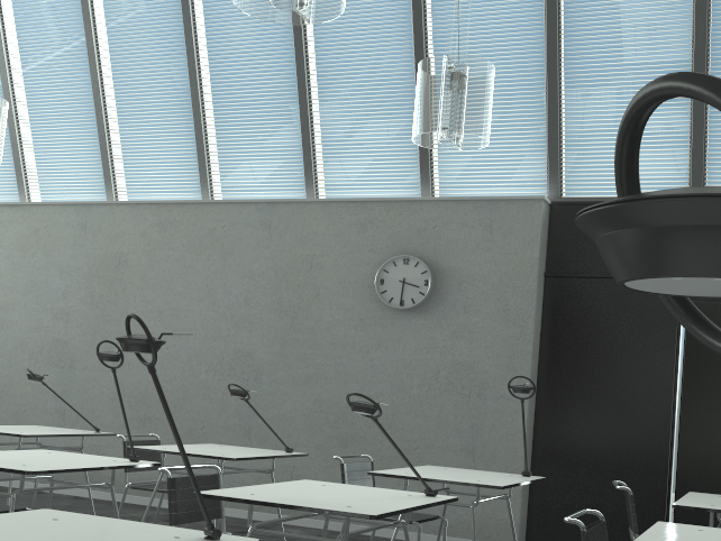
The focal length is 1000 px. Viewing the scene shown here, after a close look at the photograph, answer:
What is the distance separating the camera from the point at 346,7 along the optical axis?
7.70 m

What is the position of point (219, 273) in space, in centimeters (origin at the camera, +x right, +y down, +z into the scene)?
(-115, 2, 809)

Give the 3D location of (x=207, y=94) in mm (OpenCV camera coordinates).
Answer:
(-1274, -1457, 8349)

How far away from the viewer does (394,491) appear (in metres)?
4.06

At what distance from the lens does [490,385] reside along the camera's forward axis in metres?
7.07

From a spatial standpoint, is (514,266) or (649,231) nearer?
(649,231)

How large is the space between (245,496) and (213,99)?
5.41 metres

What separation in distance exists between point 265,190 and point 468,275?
6.61 ft

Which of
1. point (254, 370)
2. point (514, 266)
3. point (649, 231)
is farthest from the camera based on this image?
point (254, 370)

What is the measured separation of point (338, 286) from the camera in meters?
7.66

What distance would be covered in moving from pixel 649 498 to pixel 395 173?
3068mm

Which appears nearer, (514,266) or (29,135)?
(514,266)

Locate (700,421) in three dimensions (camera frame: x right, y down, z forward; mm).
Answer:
(2230, 992, 6510)

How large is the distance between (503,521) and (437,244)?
2.06m

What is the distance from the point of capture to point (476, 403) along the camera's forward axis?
7.09 m

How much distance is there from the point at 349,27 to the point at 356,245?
5.50 ft

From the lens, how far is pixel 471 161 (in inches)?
298

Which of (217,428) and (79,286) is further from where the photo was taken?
(79,286)

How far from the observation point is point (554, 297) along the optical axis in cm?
721

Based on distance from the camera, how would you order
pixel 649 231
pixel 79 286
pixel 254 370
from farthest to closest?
1. pixel 79 286
2. pixel 254 370
3. pixel 649 231

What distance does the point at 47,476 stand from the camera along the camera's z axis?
463 centimetres

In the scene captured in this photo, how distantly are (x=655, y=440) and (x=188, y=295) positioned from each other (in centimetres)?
383

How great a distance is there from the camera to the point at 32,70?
8997 millimetres
